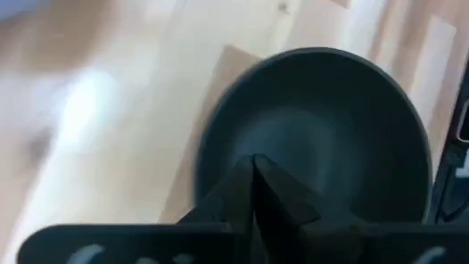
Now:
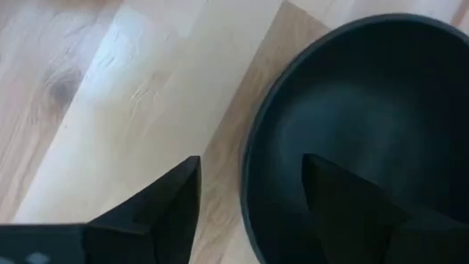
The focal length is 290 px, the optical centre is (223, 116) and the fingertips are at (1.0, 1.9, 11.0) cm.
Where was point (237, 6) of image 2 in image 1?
[185, 55]
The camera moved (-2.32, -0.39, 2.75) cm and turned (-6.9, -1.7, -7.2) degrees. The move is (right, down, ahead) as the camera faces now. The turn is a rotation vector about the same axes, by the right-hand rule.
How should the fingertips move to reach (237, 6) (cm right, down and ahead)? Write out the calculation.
Same point in image 1: (185, 55)
Lens distortion: small
With the camera's turn undone = (185, 55) rotated by (6.9, 1.7, 7.2) degrees = (203, 14)
Disparity in x = 203 − 237 = -34 px
Pixels from centre = 203 − 223 = -20 px
Depth = (focal length × move right − pixels from centre × move ahead) / disparity = (290 × (-2.32) − (-20) × 2.75) / (-34) = (-672.8 − (-55)) / (-34) = -617.8 / (-34) = 18.2 cm
Right of the camera = (x − centre x) × depth / focal length = (237 − 223) × 18.2 / 290 = 0.9 cm
Down from the camera = (y − centre y) × depth / focal length = (6 − 116) × 18.2 / 290 = -6.9 cm
Offset = (right, down, depth) − fingertips = (0.9, -6.9, 18.2) − (1.0, 1.9, 11.0) = (-0.1, -8.8, 7.2) cm
Is that point where the fingertips would close? no
